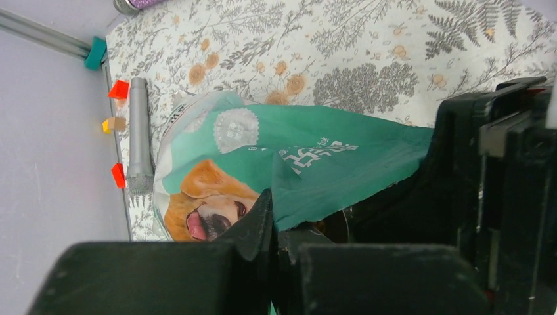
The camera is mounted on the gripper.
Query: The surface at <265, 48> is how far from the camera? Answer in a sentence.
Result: From the lens, the surface at <265, 48> is about 44.3 cm away.
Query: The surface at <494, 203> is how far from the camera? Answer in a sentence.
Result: From the lens, the surface at <494, 203> is about 9.5 cm away.
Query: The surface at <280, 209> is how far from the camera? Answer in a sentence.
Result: From the lens, the surface at <280, 209> is about 11.2 cm away.
